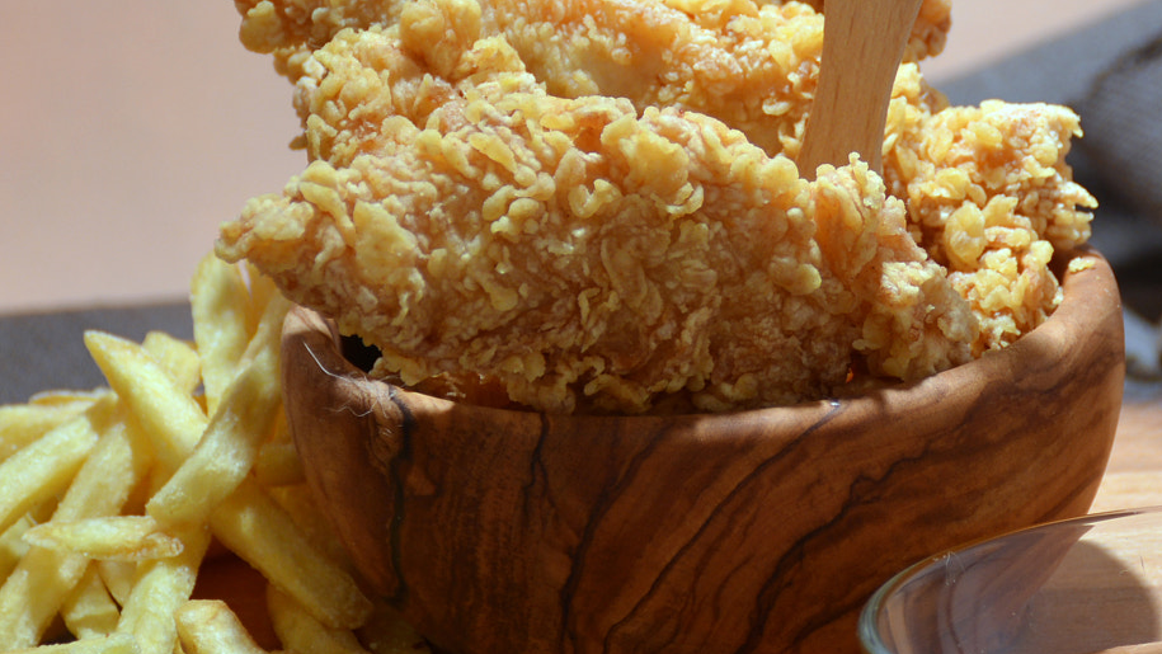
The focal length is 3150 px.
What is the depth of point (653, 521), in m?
0.454
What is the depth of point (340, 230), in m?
0.434
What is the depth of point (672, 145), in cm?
44.3
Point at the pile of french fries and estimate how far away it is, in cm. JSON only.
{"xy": [135, 608], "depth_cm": 48.5}
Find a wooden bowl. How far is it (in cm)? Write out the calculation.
Pixel: (694, 522)
Endpoints: (351, 561), (1100, 467)
Span in the image = √((1100 − 351)² + (561 − 467)²) = 755 px
Real span ≈ 11.1 cm
Depth = focal length × real span / span in the image = 3150 × 11.1 / 755 = 46.3 cm
